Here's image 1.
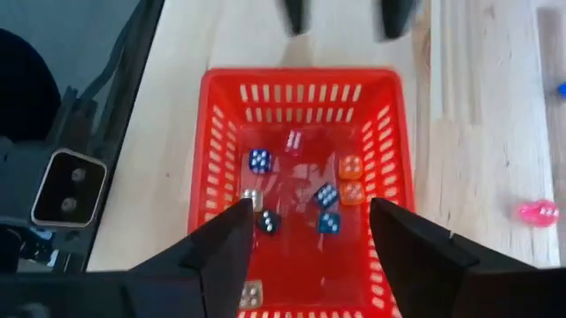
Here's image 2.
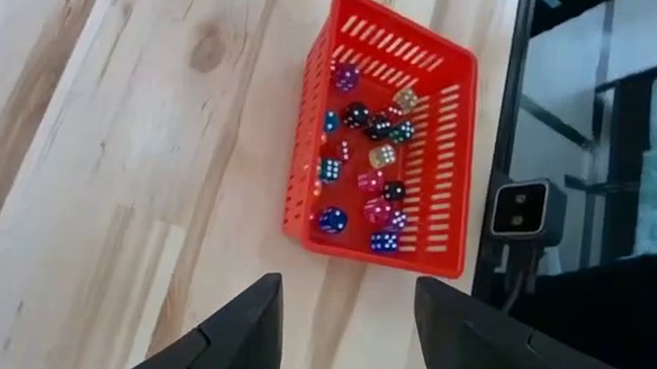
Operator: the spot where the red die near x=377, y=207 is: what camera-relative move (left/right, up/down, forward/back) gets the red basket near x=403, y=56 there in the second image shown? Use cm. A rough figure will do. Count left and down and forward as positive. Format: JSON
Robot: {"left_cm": 2, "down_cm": 10, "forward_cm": 0}
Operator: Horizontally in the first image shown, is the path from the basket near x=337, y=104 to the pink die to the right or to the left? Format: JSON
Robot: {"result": "right"}
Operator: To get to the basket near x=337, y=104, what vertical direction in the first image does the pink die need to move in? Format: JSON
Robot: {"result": "up"}
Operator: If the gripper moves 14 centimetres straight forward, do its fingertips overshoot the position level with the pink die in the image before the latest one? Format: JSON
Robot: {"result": true}
